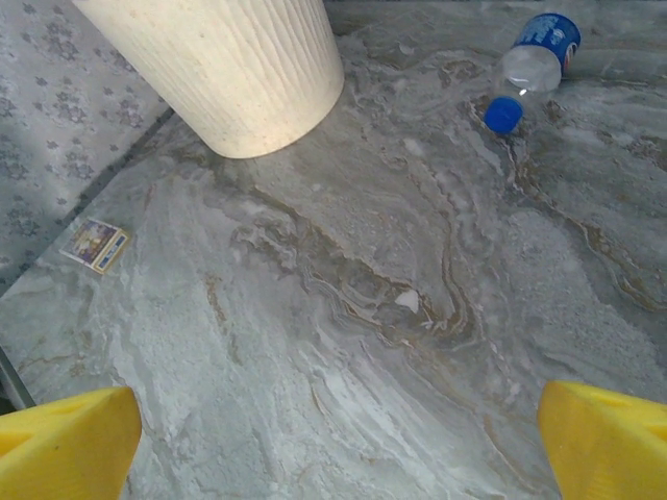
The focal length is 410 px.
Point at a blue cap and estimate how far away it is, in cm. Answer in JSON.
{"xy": [503, 114], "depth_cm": 37.0}
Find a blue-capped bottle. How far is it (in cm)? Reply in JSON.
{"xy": [532, 70], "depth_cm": 37.5}
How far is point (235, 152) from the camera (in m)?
0.522
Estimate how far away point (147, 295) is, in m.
0.465
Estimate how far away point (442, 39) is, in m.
0.517
